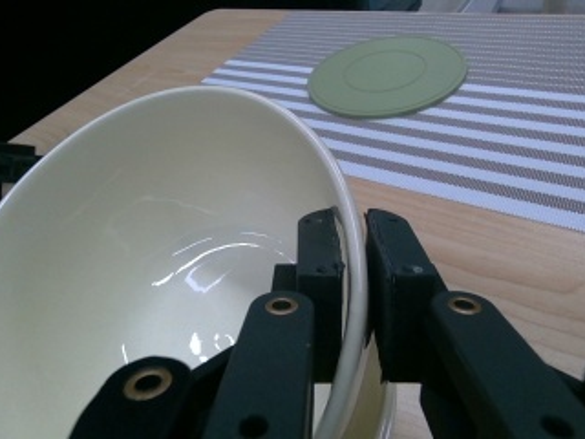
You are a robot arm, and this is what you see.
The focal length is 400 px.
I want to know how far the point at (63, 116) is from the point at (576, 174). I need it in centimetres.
approx. 56.5cm
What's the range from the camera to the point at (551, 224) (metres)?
approx. 0.237m
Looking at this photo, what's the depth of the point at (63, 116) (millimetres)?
approx. 526mm
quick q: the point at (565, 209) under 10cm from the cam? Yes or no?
no
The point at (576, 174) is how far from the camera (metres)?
approx. 0.258m
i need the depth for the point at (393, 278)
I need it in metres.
approx. 0.073m
